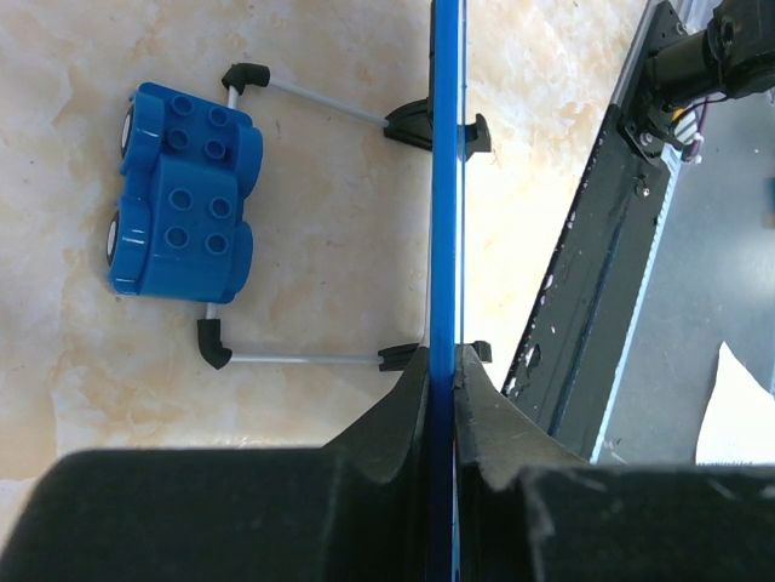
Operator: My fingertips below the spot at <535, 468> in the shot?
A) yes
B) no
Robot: B
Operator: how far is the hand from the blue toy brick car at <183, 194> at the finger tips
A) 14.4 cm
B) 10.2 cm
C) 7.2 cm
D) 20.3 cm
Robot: A
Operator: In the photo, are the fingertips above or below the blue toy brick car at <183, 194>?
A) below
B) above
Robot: A
